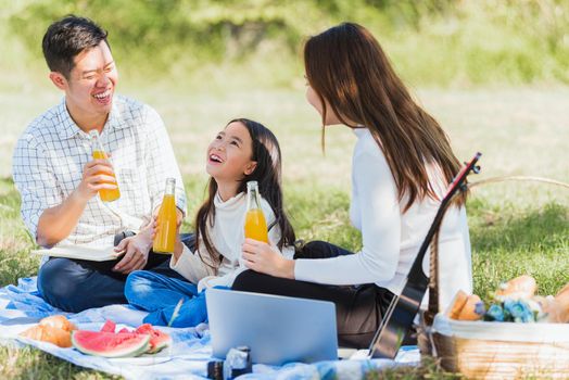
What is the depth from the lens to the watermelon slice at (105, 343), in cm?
536.2
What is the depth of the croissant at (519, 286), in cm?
508.2
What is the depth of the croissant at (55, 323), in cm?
562.5
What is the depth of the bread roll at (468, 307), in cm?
473.4
